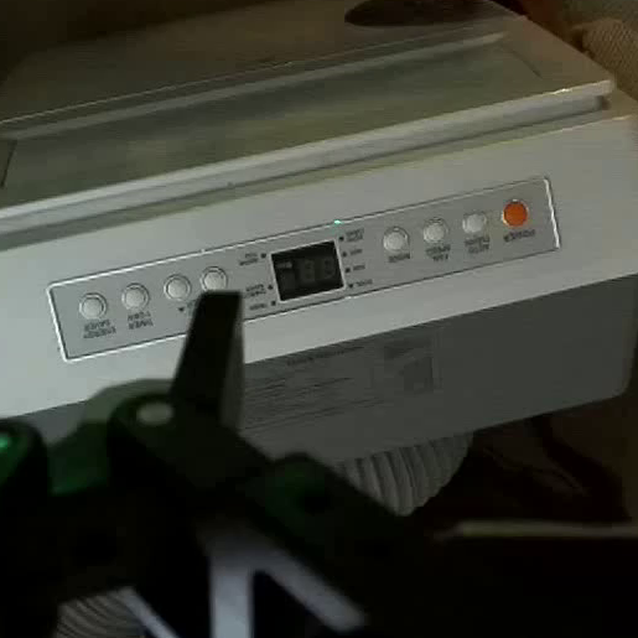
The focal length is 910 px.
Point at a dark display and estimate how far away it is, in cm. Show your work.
Location: (307, 264)
Opposite edges: (275, 278), (338, 264)
Size in pixels = sqrt((338 - 275)**2 + (278 - 264)**2) = 65 px
Physical size ~ 4.0 cm
Distance from the camera = focal length * physical size / size in pixels = 910 * 4.0 / 65 = 56.0 cm
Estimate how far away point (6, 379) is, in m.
0.544
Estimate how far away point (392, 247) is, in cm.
56.1
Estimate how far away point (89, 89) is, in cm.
75.7
